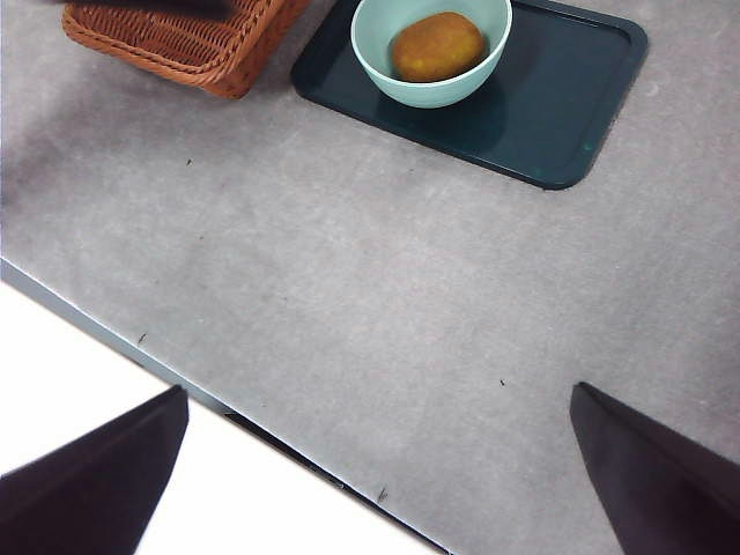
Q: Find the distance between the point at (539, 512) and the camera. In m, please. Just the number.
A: 0.320
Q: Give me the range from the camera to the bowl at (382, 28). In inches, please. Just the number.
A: 16.6
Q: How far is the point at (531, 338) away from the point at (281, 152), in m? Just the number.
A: 0.255
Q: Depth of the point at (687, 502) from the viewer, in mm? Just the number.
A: 83
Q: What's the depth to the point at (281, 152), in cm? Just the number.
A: 44.6
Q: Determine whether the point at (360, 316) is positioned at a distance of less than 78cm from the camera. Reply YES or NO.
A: YES
